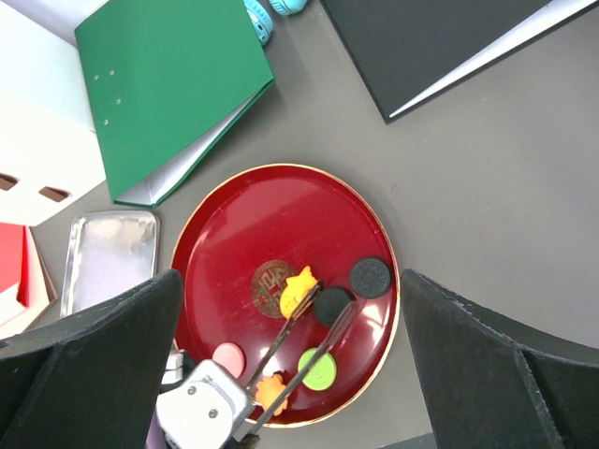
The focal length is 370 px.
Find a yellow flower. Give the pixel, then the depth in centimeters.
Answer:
[298,290], 42.2 centimeters

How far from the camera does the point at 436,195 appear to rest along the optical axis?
0.394m

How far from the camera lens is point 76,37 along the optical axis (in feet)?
1.882

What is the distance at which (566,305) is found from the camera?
33.4 cm

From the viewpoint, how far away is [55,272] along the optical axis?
0.617 m

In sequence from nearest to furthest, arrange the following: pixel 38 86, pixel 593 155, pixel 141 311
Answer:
pixel 141 311 → pixel 593 155 → pixel 38 86

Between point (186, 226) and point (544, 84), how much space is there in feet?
1.445

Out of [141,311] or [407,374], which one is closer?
[141,311]

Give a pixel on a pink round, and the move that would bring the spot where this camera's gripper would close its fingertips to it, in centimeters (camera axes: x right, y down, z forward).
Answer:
[228,358], offset (-8.4, 14.3, 30.4)

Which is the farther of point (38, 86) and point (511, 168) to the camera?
point (38, 86)

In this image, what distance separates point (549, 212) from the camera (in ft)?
1.148

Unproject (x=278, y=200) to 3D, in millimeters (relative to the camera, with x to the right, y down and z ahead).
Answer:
(-27, -34, 465)

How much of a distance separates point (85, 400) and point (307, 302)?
1.122 feet

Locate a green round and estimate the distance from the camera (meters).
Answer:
[318,369], 0.405 meters

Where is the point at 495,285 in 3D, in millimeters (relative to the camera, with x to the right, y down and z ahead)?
(194, 57, 359)

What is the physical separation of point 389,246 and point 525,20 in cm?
24.8

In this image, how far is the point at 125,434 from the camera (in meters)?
0.100

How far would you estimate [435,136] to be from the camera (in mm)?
404

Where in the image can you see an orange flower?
(271,393)

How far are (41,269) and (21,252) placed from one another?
0.206 ft

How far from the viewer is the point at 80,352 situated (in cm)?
7.8

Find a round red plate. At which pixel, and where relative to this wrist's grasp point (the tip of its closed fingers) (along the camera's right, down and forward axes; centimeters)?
[234, 234], offset (-8.2, -1.1, 33.5)
